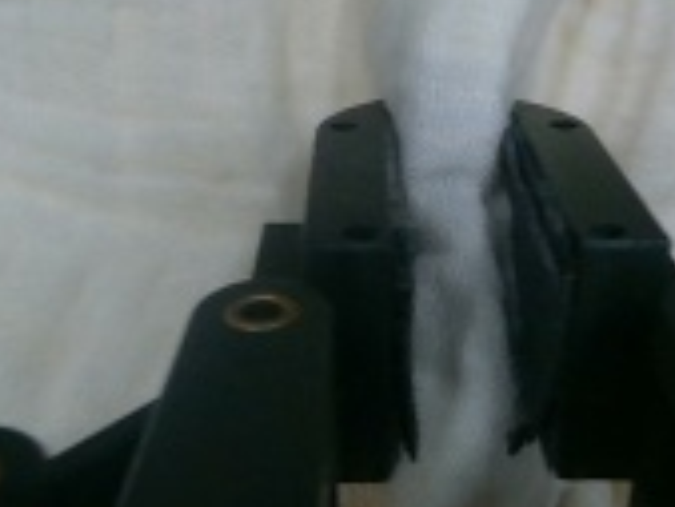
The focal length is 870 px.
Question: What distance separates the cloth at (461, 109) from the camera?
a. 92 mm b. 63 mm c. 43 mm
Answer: a. 92 mm

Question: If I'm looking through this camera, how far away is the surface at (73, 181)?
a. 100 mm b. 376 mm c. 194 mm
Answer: a. 100 mm

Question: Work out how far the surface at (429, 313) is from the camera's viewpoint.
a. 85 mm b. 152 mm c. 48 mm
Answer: a. 85 mm

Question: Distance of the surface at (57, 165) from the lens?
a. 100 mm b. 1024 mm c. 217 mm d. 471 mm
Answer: a. 100 mm

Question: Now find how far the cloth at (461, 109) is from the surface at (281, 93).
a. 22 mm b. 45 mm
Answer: a. 22 mm

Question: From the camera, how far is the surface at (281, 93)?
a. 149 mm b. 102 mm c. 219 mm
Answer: b. 102 mm

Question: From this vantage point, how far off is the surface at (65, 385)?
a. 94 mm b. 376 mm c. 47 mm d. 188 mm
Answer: a. 94 mm

